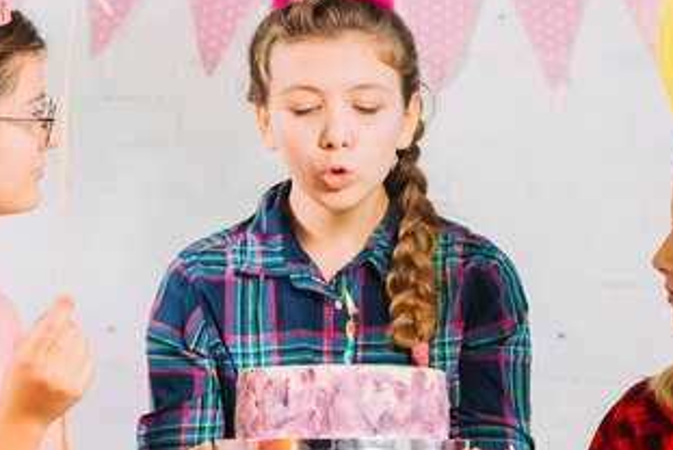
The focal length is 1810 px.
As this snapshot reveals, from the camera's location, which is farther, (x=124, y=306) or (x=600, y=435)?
(x=124, y=306)

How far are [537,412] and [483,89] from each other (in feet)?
2.01

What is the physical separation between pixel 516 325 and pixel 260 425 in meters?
0.36

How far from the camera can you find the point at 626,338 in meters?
3.35

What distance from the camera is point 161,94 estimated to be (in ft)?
11.0

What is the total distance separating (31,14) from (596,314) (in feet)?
3.88

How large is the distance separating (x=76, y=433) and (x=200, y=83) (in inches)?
27.2

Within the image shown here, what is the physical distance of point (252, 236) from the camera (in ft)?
6.97

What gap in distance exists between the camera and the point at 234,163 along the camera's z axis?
3.34 m

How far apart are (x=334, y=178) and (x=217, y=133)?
1281 mm

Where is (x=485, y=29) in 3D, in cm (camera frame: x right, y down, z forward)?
(28, -36, 335)

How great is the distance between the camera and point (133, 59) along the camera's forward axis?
3.34m

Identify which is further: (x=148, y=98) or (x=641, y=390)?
(x=148, y=98)

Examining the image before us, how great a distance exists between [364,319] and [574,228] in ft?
4.36

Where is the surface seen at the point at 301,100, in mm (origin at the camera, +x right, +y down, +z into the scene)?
(-40, -145, 2113)

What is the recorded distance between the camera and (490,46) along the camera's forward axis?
3.35 meters

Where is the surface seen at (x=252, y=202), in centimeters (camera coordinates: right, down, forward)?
(-16, -4, 335)

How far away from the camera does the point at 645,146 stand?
11.0 feet

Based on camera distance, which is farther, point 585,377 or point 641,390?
point 585,377

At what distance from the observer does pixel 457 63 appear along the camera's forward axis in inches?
131

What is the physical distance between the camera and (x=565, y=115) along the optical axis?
336 centimetres
